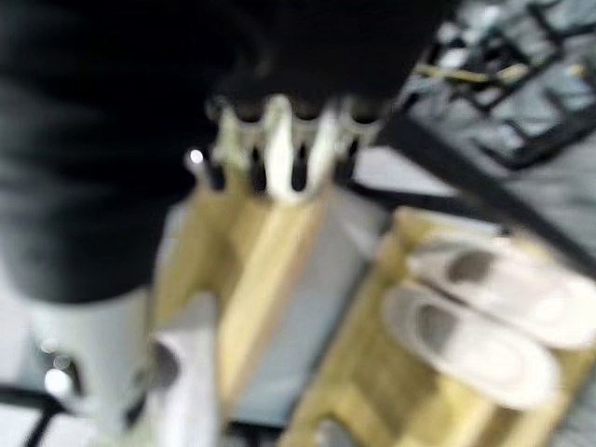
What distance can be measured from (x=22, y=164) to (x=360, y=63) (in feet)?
0.241

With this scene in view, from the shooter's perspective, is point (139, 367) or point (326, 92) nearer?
point (326, 92)

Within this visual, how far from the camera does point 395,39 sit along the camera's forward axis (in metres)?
0.064

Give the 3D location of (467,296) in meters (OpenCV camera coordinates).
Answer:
(0.268, 0.086, 0.432)

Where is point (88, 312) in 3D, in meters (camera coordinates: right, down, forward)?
(-0.054, 0.021, 0.082)

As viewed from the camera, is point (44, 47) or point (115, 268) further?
point (115, 268)

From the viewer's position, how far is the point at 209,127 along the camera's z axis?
6.5cm

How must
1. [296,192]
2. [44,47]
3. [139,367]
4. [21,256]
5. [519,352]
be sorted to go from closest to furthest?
[44,47] → [21,256] → [139,367] → [296,192] → [519,352]

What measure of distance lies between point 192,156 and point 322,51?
0.037 meters

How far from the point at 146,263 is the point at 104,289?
0.012 m

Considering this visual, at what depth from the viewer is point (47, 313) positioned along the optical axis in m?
0.079

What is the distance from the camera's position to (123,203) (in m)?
0.065

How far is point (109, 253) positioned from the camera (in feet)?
0.240

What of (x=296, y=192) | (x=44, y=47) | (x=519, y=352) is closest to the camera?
(x=44, y=47)

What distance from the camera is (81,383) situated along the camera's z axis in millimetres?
101

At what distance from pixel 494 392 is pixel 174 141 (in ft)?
1.619

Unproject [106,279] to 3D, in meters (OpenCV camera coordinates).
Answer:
(-0.047, 0.011, 0.078)

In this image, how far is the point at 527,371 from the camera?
0.363m

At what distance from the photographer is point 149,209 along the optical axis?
0.070 metres

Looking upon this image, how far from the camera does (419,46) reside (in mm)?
67

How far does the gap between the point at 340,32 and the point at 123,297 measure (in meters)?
0.085

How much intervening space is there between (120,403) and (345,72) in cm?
13.6

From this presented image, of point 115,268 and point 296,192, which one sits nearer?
point 115,268
